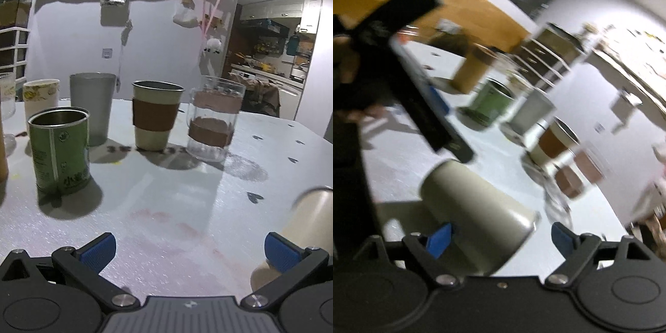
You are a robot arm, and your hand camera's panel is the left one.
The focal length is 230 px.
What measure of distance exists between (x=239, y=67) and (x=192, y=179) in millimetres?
3240

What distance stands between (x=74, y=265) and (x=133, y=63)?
1250mm

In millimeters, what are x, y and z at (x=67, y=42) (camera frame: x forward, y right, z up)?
(1011, -552, 682)

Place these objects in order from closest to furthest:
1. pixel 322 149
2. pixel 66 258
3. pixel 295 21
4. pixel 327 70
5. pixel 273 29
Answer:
pixel 66 258
pixel 322 149
pixel 327 70
pixel 295 21
pixel 273 29

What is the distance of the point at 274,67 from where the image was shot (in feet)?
9.13

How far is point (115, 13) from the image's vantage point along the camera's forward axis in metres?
0.99

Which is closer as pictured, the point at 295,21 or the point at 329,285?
the point at 329,285

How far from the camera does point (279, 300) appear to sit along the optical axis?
0.180 ft

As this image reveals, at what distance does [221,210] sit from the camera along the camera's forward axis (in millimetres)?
254

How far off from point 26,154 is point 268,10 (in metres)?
3.21

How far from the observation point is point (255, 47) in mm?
3121

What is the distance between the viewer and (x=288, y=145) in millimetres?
509

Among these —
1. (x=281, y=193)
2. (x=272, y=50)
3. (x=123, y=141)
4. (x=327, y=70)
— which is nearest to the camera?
(x=281, y=193)

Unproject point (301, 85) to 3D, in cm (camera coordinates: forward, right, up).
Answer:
(184.1, 130.8, 83.4)

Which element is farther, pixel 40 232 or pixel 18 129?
pixel 18 129

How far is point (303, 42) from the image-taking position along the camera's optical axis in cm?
205.8

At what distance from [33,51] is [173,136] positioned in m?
1.11

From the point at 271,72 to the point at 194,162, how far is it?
298.4cm

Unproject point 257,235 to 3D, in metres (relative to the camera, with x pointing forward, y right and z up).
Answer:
(0.220, 0.097, -0.074)

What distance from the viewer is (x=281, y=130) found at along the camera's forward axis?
0.63 m

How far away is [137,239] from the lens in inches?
7.93

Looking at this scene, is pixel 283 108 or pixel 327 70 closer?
pixel 327 70

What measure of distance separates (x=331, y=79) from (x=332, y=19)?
611mm
